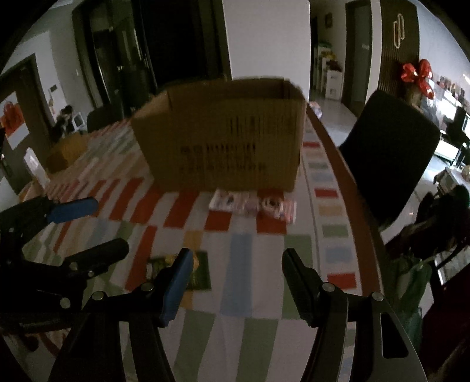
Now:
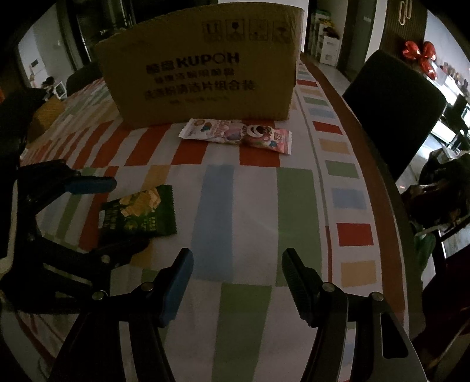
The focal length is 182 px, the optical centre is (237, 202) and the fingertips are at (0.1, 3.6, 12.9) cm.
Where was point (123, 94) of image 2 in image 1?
[158, 164]
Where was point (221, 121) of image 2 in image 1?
[241, 194]
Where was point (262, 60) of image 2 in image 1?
[273, 148]
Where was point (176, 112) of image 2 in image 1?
[203, 182]
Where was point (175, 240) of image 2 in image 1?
[210, 292]
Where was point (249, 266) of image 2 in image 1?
[263, 306]
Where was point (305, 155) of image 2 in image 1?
[306, 223]
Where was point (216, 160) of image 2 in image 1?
[239, 229]
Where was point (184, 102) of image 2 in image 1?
[211, 177]
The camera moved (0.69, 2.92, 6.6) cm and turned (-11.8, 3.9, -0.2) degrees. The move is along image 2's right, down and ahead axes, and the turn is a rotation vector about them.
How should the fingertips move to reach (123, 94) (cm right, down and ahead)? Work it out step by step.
Same point in image 1: (158, 164)
Lens distortion: too large to triangulate
Estimated depth ≈ 16.5 cm
Right of the camera ≈ -14.5 cm
Down from the camera ≈ -13.7 cm
From the fingertips = (right, down, depth) - fingertips = (-14.5, -13.7, 16.5) - (0.1, 3.6, 12.9) = (-14.6, -17.3, 3.6) cm
Between the fingers? no
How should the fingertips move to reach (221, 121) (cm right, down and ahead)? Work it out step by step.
Same point in image 1: (241, 194)
Lens distortion: too large to triangulate
Estimated depth ≈ 20.2 cm
Right of the camera ≈ -1.9 cm
Down from the camera ≈ -9.8 cm
From the fingertips = (right, down, depth) - fingertips = (-1.9, -9.8, 20.2) - (0.1, 3.6, 12.9) = (-2.0, -13.4, 7.3) cm
Between the fingers? no
